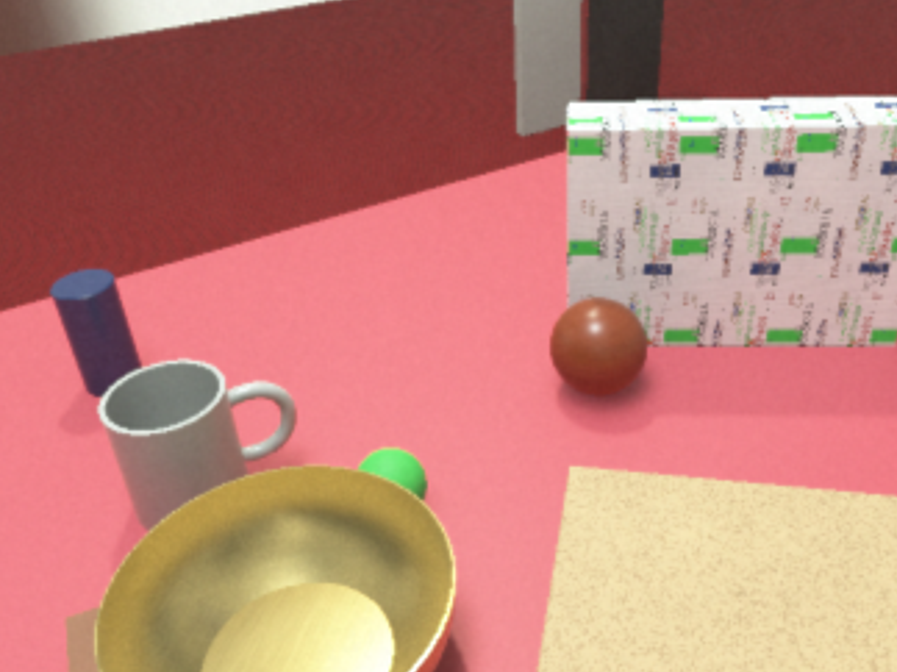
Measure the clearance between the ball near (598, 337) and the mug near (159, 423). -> roughly 17 centimetres
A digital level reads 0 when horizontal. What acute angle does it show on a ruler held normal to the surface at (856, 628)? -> roughly 90°
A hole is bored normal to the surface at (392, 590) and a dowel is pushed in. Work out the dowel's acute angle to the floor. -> roughly 55°
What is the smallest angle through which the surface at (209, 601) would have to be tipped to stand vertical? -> roughly 53°
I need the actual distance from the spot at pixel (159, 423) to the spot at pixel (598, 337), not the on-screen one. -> roughly 28 centimetres
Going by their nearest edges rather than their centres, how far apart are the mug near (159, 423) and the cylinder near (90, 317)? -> roughly 10 centimetres
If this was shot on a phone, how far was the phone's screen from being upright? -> roughly 33°
